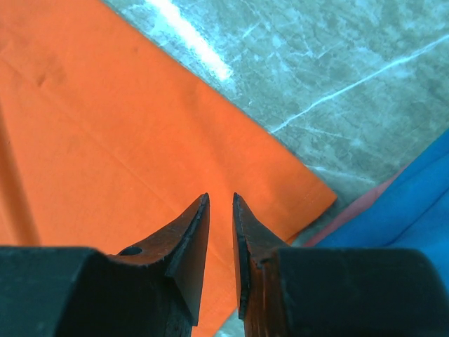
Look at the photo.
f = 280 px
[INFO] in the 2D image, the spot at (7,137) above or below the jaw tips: above
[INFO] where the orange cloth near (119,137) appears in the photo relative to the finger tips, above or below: above
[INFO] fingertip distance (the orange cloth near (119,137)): 5.1 inches
